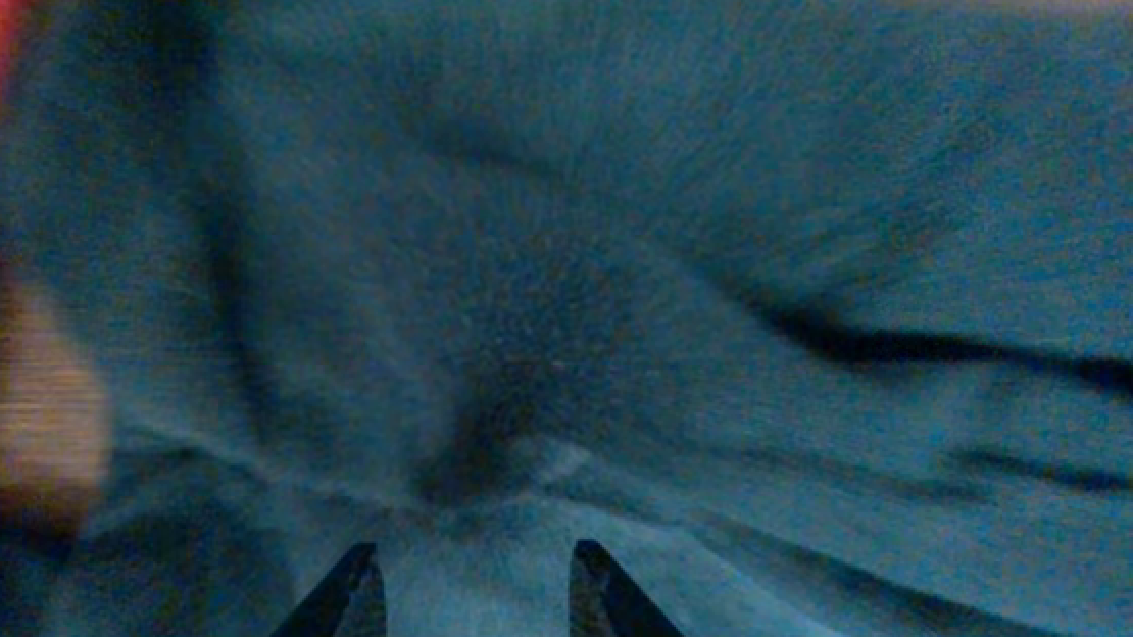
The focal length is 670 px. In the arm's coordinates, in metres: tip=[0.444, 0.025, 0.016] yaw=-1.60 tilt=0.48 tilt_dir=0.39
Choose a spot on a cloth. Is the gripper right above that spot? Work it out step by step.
Cloth: pixel (550, 260)
Going straight down, the gripper lands at: (506, 524)
Error right in the image: about 0.008 m
Error up in the image: about 0.048 m
Image right, in the arm's axes = (cos(yaw), sin(yaw)) = (cos(-1.60), sin(-1.60)) = (-0.029, -1.000)
Image up, in the arm's axes = (-sin(yaw), cos(yaw)) = (1.000, -0.029)
Move = error right * image right + error up * image up = 0.008 * (-0.029, -1.000) + 0.048 * (1.000, -0.029) = (0.048, -0.009) m
New position = tip + move = (0.444, 0.025) + (0.048, -0.009) = (0.492, 0.016) m
Distance to move = sqrt(0.048^2 + (-0.009)^2) = 0.049 m
Lined up (within 0.02 m)? 0.049 >= 0.02, so no
